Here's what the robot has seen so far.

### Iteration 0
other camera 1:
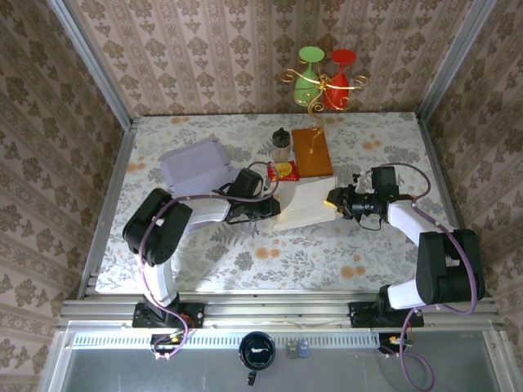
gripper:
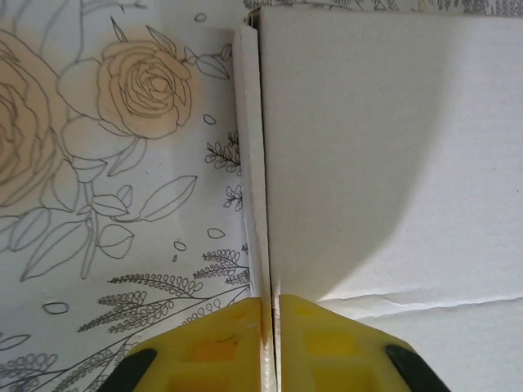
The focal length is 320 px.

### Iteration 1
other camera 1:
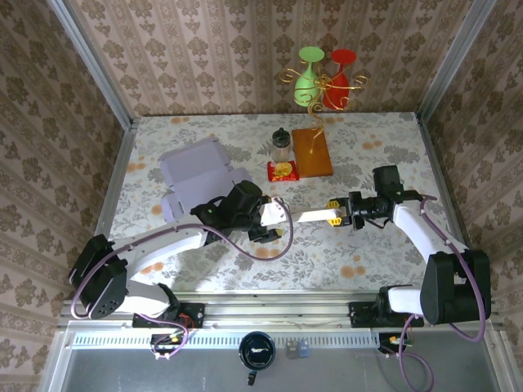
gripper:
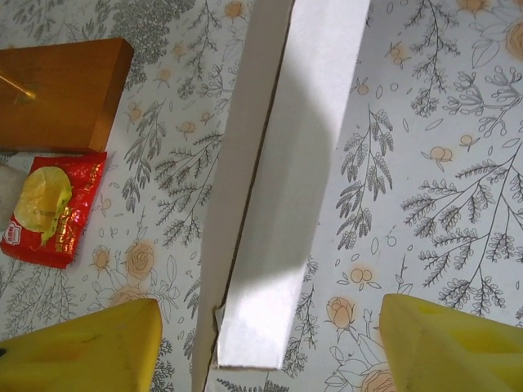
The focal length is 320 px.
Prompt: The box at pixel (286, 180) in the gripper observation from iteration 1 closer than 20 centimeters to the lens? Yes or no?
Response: Yes

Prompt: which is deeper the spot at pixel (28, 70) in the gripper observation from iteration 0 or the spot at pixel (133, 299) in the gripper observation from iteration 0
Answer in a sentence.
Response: That would be the spot at pixel (133, 299) in the gripper observation from iteration 0.

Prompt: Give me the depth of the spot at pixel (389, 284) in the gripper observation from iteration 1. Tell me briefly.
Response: Somewhere near 20.3 centimeters.

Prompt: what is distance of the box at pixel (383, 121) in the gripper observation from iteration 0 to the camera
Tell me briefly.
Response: Looks like 11.4 centimeters.

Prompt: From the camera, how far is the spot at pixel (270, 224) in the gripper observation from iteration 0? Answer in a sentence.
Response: Its depth is about 10.9 centimeters.

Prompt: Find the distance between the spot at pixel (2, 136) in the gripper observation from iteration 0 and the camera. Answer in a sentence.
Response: It's about 6.8 centimeters away.

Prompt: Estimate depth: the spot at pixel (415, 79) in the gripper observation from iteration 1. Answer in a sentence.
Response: I'd estimate 23.7 centimeters.

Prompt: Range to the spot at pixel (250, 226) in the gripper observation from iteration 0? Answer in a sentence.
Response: The depth is 11.0 centimeters.

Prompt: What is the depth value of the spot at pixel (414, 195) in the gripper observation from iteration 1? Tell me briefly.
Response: Close to 21.4 centimeters.

